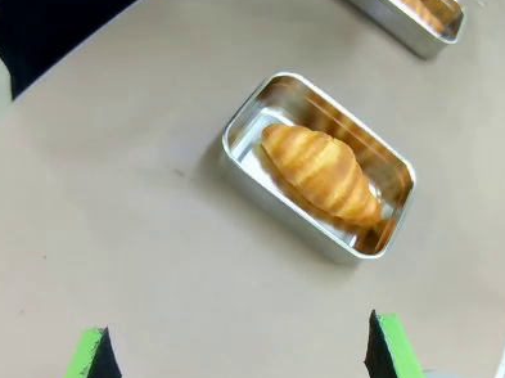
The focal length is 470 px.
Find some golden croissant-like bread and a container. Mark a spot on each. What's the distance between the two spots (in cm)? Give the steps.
Golden croissant-like bread: at (315, 163), depth ~ 43.9 cm
Container: at (287, 99), depth ~ 46.6 cm
Offset in the image plane ~ 7.1 cm
Depth offset = 46.6 - 43.9 = 2.7 cm
Total distance = sqrt(offset in the image plane**2 + depth offset**2) = sqrt(7.1**2 + 2.7**2) = 7.6 cm
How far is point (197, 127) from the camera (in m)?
0.46
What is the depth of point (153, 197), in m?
0.42
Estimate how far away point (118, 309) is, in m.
0.38
